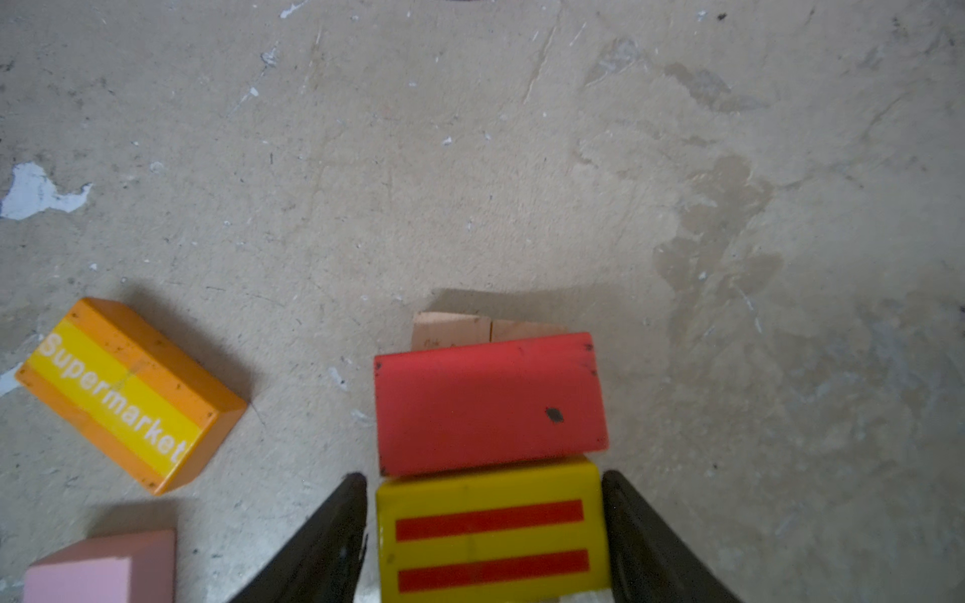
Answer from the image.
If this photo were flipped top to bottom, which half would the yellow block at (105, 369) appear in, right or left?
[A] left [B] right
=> A
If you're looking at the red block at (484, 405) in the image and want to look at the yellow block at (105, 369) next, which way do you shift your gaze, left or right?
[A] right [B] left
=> B
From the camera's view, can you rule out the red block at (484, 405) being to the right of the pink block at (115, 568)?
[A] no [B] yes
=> A
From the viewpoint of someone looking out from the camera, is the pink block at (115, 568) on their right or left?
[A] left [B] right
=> A
